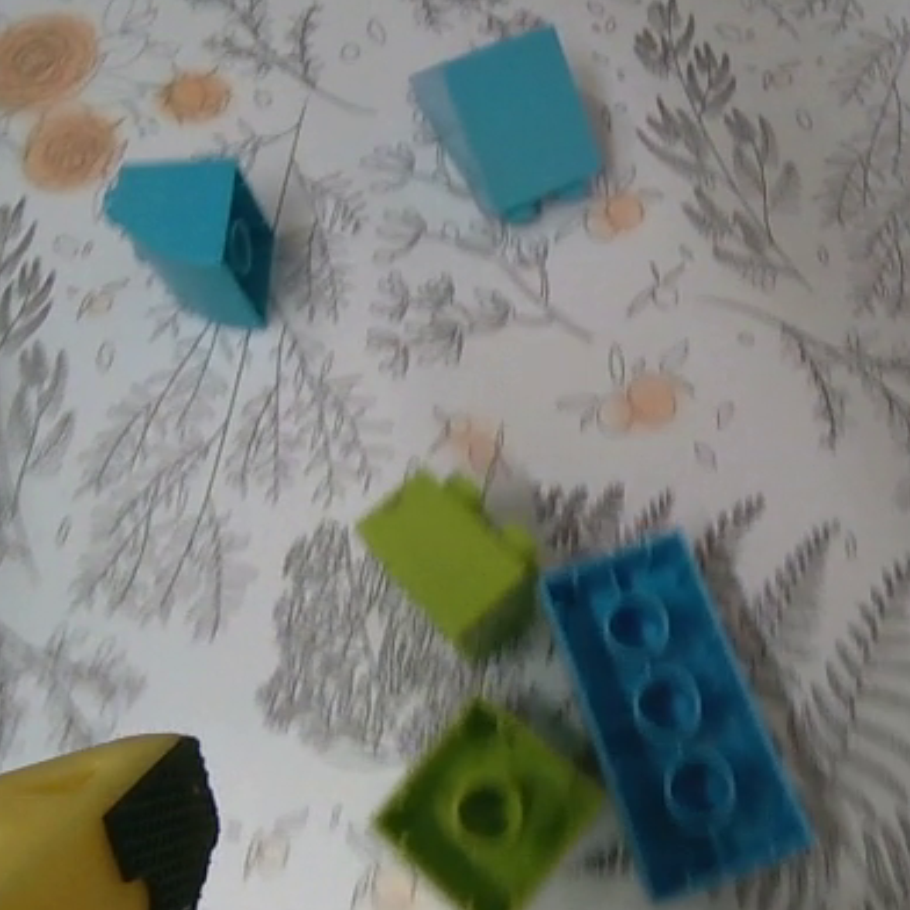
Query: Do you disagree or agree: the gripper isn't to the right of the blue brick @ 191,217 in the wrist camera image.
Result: disagree
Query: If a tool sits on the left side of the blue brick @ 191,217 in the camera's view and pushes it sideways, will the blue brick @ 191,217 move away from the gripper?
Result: no
